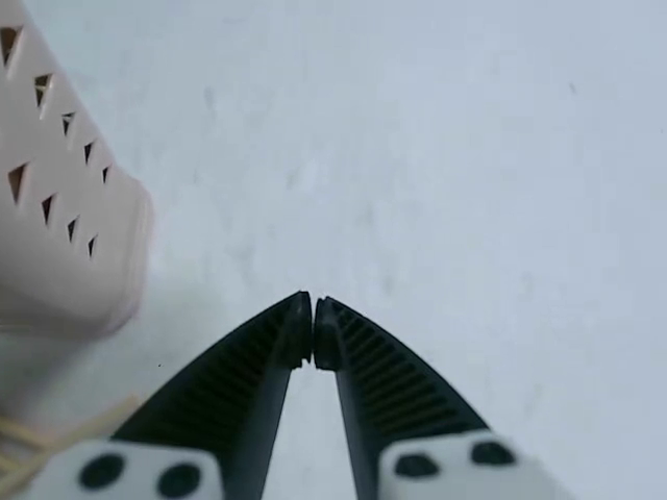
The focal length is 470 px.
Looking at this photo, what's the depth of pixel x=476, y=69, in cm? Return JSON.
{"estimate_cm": 27.8}
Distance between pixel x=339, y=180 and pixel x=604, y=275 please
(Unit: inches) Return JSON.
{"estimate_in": 5.6}
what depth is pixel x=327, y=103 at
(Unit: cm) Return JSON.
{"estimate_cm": 26.0}
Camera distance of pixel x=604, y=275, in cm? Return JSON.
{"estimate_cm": 23.6}
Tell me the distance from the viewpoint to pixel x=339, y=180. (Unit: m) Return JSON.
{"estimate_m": 0.243}
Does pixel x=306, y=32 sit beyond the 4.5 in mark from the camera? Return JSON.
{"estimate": true}
